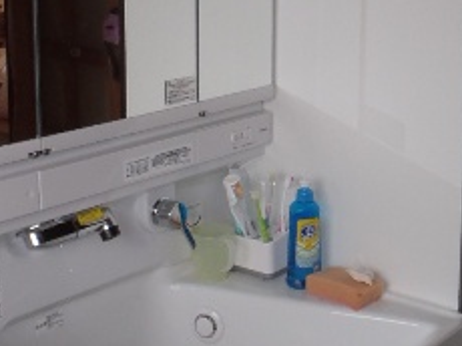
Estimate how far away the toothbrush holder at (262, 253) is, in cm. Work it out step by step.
Opposite edges: (232, 256), (287, 256)
Real size ≈ 10.4 cm
Apparent size = 287 - 232 = 55 px
Focal length ≈ 1040 px
Distance = focal length · real size / apparent size = 1040 · 10.4 / 55 = 196.7 cm
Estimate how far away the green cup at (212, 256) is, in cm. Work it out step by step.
Opposite edges: (212, 225), (212, 281)
Real size ≈ 10.5 cm
Apparent size = 281 - 225 = 56 px
Distance = focal length · real size / apparent size = 1040 · 10.5 / 56 = 195.0 cm
